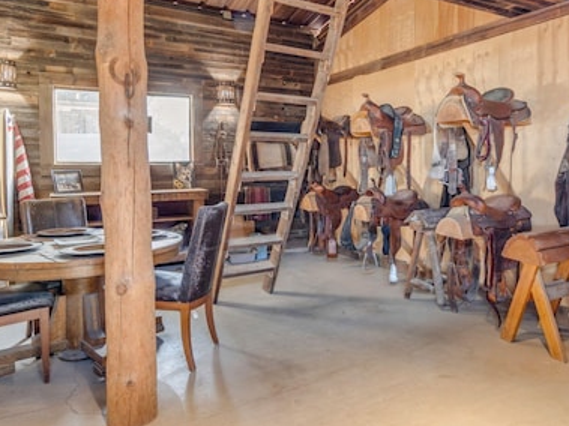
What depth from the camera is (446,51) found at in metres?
4.45

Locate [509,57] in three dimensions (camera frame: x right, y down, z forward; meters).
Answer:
(1.97, -1.36, 3.78)

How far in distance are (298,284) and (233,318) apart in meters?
1.12

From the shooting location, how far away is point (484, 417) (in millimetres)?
2284

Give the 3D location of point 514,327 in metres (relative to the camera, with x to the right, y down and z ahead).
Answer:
(1.60, 0.80, 3.14)

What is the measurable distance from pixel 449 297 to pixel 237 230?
3.19 metres

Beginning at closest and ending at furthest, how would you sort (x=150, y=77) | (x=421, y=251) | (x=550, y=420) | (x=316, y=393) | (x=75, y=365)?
(x=550, y=420)
(x=316, y=393)
(x=75, y=365)
(x=421, y=251)
(x=150, y=77)

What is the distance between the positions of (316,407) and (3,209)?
12.3 ft

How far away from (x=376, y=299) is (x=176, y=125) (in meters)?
3.60

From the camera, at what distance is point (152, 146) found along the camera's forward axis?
6.20 metres

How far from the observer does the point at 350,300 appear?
4284mm

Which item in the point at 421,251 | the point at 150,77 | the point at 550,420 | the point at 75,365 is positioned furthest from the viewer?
the point at 150,77

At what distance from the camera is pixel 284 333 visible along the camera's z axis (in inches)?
140

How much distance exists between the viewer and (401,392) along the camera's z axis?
2586 millimetres

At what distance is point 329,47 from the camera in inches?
148

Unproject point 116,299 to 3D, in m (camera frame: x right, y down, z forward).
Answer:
(-0.76, 0.39, 2.30)

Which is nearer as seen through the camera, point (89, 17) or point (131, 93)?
point (131, 93)

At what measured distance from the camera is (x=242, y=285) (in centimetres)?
495

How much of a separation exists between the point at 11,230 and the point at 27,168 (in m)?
0.68

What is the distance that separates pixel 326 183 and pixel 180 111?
2155mm

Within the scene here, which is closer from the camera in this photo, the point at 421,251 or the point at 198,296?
the point at 198,296

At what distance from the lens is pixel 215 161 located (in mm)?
6527
